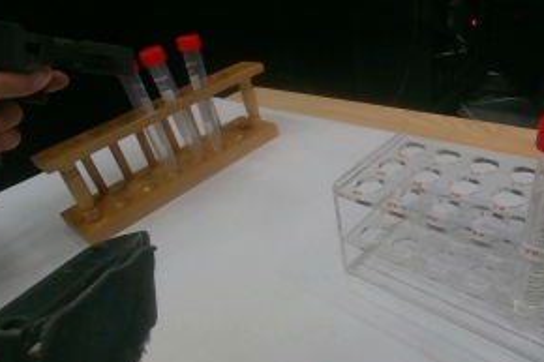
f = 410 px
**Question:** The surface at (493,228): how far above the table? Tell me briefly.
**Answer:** It's 6.7 cm up.

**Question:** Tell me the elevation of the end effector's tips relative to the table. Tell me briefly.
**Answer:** The tips are 13.0 cm up.

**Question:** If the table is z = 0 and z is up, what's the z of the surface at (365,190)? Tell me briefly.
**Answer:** Its height is 6.8 cm.

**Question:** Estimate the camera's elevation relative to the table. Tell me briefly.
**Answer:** The camera is at 20.4 cm.

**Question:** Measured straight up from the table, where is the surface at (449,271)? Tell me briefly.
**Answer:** It's 1.9 cm up.

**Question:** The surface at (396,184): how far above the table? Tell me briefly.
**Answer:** It's 7.0 cm up.

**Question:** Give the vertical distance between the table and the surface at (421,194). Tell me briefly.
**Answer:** Its height is 6.9 cm.

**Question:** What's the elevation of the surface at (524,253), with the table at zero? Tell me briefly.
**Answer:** It's 6.8 cm up.

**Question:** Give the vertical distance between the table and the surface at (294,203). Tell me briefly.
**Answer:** It's 0.0 cm up.

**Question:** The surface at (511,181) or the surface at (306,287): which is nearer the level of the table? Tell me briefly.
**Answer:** It's the surface at (306,287).

